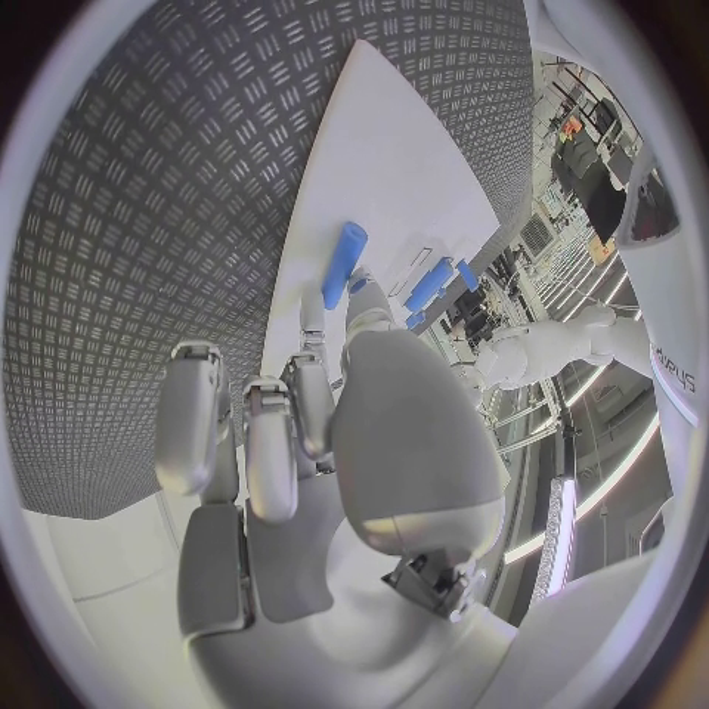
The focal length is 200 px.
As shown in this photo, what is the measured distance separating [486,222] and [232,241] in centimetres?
31.7

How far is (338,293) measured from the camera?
123 mm

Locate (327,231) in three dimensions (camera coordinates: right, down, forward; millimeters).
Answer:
(-11, -53, 99)

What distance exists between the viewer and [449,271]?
18.2 centimetres

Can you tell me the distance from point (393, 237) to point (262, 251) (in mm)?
95

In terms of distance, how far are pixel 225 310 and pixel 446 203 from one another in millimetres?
177

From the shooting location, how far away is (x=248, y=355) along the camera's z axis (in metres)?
0.149

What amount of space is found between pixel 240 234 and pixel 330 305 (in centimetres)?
6.8

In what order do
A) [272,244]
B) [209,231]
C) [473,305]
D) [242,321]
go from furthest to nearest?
[473,305] > [242,321] > [272,244] > [209,231]

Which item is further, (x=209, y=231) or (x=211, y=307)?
(x=211, y=307)

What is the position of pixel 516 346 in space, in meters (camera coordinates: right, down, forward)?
(0.365, -0.013, 0.339)

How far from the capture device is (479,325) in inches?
68.57

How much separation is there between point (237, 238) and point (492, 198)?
10.91 inches

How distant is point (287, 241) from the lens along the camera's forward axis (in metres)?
0.089

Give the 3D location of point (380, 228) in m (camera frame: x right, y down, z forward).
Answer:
(0.022, -0.067, 0.121)

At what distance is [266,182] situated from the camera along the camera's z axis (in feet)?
0.205

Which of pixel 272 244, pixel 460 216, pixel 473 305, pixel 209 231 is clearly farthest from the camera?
pixel 473 305

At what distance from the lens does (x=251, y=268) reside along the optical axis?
0.091 meters

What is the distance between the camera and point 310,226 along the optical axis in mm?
90

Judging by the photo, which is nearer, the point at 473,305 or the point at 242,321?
the point at 242,321

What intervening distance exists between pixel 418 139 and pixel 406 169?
16 millimetres

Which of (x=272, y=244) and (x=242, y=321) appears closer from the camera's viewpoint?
(x=272, y=244)

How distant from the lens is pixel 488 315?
5.370 ft
